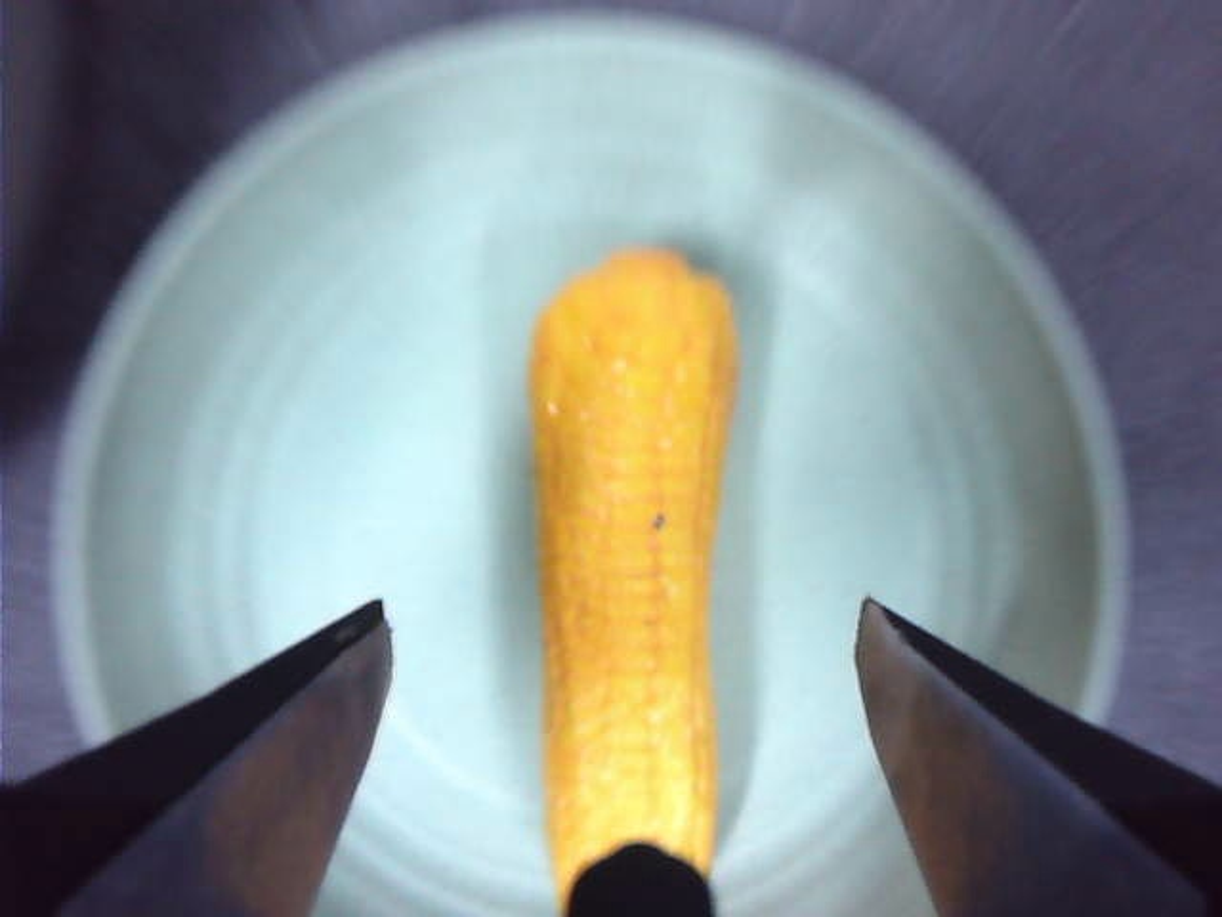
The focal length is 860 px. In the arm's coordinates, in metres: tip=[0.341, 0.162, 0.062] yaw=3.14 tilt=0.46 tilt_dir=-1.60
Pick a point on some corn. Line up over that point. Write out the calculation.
Corn: pixel (623, 642)
Where the gripper would land: (623, 609)
Offset right in the picture ≈ 0.000 m
Offset up in the picture ≈ -0.006 m
Picture right, in the arm's axes = (cos(yaw), sin(yaw)) = (cos(3.14), sin(3.14)) = (-1.000, 0.002)
Picture up, in the arm's axes = (-sin(yaw), cos(yaw)) = (-0.002, -1.000)
Move = offset right × picture right + offset up × picture up = 0.000 × (-1.000, 0.002) + (-0.006) × (-0.002, -1.000) = (0.000, 0.006) m
New position = tip + move = (0.341, 0.162) + (0.000, 0.006) = (0.341, 0.168) m
Length of the move = √(0.000² + 0.006²) = 0.006 m
Lined up to begin with (within 0.02 m)? 0.006 < 0.02, so yes
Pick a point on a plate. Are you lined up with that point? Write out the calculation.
Plate: pixel (251, 438)
Where the gripper would land: (623, 609)
Offset right in the picture ≈ -0.080 m
Offset up in the picture ≈ 0.033 m
Picture right, in the arm's axes = (cos(yaw), sin(yaw)) = (cos(3.14), sin(3.14)) = (-1.000, 0.002)
Picture up, in the arm's axes = (-sin(yaw), cos(yaw)) = (-0.002, -1.000)
Move = offset right × picture right + offset up × picture up = -0.080 × (-1.000, 0.002) + 0.033 × (-0.002, -1.000) = (0.080, -0.033) m
New position = tip + move = (0.341, 0.162) + (0.080, -0.033) = (0.421, 0.129) m
Length of the move = √(0.080² + (-0.033)²) = 0.087 m
Lined up (within 0.02 m)? 0.087 ≥ 0.02, so no
